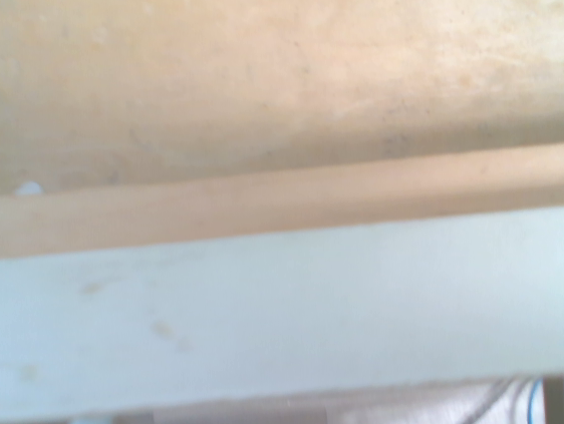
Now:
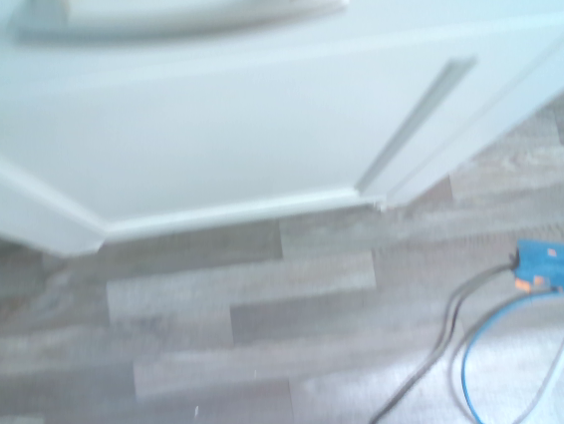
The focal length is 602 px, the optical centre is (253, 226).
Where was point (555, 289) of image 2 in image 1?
out of view
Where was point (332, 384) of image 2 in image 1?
[376, 419]
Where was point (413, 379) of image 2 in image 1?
[470, 419]
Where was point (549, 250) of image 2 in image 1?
out of view
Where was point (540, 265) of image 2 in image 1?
out of view
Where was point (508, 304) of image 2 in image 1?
out of view
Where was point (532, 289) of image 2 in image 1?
out of view
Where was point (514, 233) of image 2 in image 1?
out of view
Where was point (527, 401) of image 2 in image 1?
out of view
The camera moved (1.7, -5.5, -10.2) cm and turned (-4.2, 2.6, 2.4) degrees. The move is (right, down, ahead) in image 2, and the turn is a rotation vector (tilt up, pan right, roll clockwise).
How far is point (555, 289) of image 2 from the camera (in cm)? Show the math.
Match in image 1: out of view, so can't triangulate
Depth ≈ 102.8 cm
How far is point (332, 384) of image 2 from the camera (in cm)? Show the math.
Match in image 1: (376, 419)
Lens distortion: small
Corrected for the turn = (376, 419) rotated by (4.2, -2.6, -2.4) degrees = (352, 365)
Parallax in x = 352 - 332 = 20 px
Pixels from centre = 352 - 253 = 99 px
Depth = (focal length · move right - pixels from centre · move ahead) / parallax = (602 · 1.7 - 99 · (-10.2)) / 20 = (1023.4 - (-1009.8)) / 20 = 2033.2 / 20 = 101.7 cm
